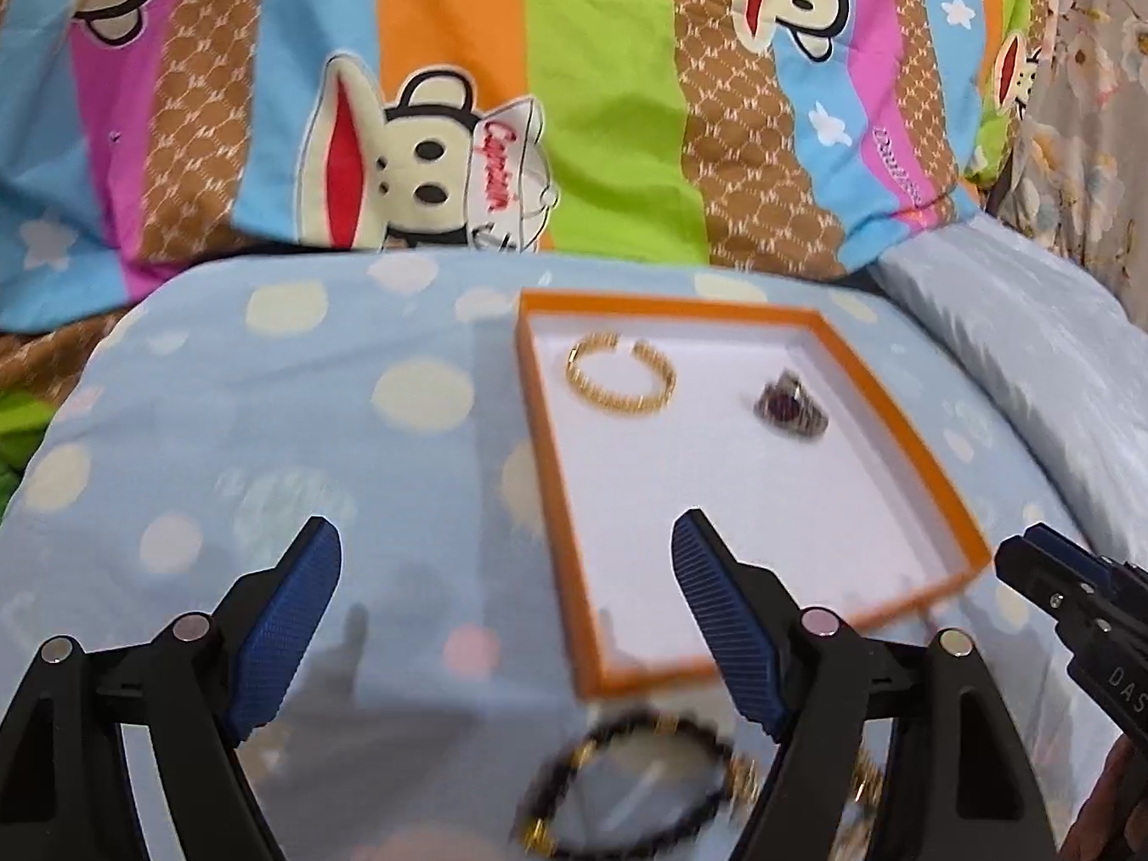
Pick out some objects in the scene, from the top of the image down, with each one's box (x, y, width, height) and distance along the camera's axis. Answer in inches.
orange white tray: [517, 291, 473, 407], 8.3 in
gold jewelry: [565, 331, 111, 84], 10.3 in
silver ring: [755, 370, 73, 69], 10.1 in
gold jewelry: [724, 755, 38, 64], 4.8 in

